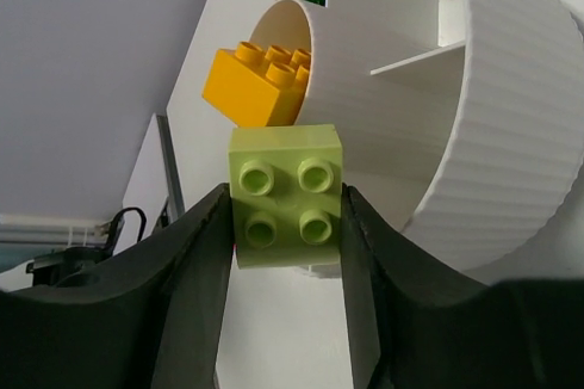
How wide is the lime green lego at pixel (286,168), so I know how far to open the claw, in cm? 3.1 cm.
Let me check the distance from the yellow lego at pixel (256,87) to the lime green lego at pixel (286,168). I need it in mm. 35 mm.
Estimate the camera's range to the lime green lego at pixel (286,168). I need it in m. 0.129 m.
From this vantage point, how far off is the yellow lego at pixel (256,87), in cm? 15.1 cm.
